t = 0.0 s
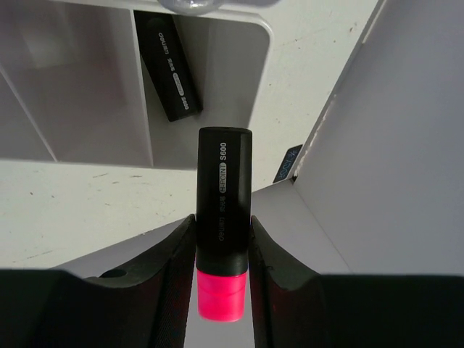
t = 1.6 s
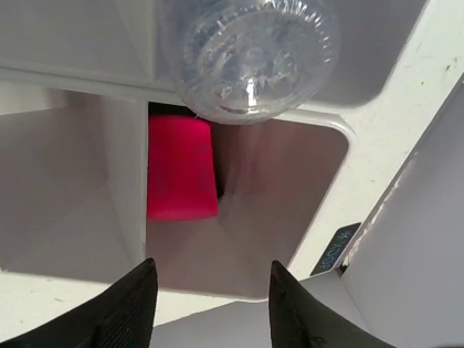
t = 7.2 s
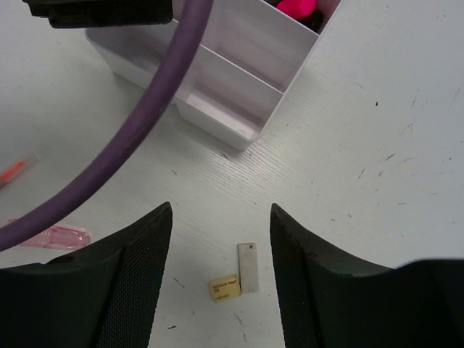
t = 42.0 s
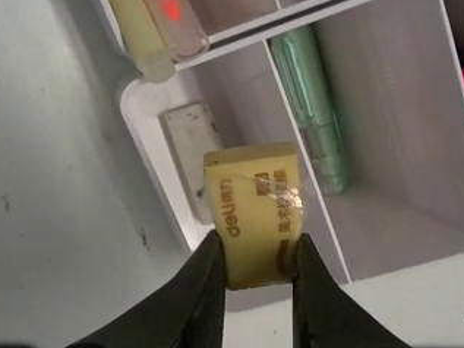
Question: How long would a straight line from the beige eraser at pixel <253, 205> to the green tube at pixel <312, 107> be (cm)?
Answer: Best guess: 13.6 centimeters.

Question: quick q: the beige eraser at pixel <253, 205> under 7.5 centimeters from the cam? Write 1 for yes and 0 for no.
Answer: 0

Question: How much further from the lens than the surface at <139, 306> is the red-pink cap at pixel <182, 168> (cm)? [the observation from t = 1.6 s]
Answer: 5.0 centimeters.

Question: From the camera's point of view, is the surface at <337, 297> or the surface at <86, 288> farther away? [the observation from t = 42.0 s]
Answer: My answer is the surface at <86, 288>.

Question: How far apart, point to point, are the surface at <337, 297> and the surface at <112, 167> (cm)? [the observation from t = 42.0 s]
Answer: My estimate is 18.5 centimeters.

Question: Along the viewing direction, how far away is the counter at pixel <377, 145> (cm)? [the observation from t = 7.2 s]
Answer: Maybe 35.4 centimeters.

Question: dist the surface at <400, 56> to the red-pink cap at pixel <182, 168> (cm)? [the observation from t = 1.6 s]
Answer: It's about 9.4 centimeters.

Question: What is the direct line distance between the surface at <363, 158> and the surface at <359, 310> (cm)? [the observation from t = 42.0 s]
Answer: Roughly 18.6 centimeters.

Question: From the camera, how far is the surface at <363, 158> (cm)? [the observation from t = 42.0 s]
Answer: The camera is 27.0 centimeters from the surface at <363, 158>.

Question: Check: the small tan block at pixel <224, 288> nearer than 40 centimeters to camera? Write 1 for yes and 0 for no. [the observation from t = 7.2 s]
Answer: 1

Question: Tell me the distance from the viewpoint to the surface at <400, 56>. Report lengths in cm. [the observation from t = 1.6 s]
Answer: I'd estimate 9.4 centimeters.

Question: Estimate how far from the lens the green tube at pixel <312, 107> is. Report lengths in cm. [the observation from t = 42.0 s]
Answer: Approximately 26.4 centimeters.

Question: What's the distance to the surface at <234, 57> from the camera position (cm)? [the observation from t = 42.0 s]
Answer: Estimated at 22.5 centimeters.

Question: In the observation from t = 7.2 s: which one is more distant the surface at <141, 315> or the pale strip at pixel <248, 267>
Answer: That's the pale strip at pixel <248, 267>.

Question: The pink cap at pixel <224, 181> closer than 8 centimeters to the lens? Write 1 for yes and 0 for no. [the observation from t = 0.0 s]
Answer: 0

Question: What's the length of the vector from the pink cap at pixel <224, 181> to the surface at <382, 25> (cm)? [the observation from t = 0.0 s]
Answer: 35.1 centimeters

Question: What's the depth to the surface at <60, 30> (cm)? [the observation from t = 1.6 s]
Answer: I'd say 10.2 centimeters.

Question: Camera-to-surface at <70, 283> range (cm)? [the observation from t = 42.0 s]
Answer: 27.1 centimeters or so.

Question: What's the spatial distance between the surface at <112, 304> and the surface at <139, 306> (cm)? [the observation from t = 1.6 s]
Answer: Straight line: 2.5 centimeters.

